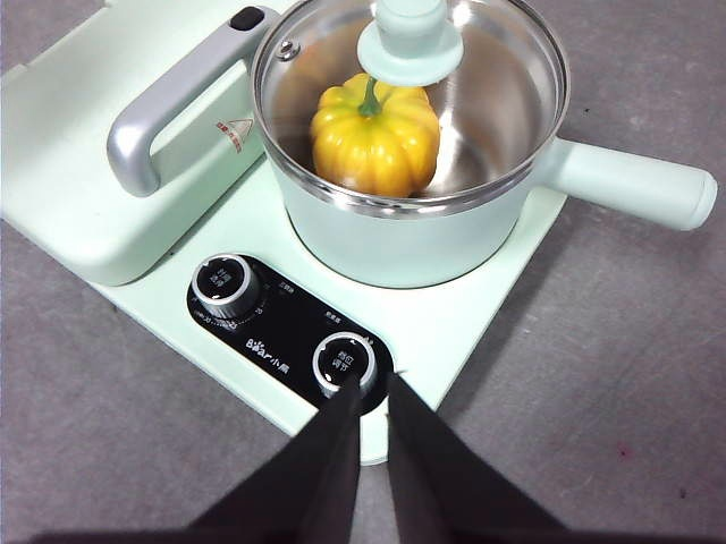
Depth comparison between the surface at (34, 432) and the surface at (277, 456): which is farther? The surface at (34, 432)
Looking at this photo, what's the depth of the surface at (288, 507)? 7.1 cm
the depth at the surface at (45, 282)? 37.7 cm
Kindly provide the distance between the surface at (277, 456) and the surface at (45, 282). 36.8 cm
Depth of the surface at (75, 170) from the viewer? 30.7 cm
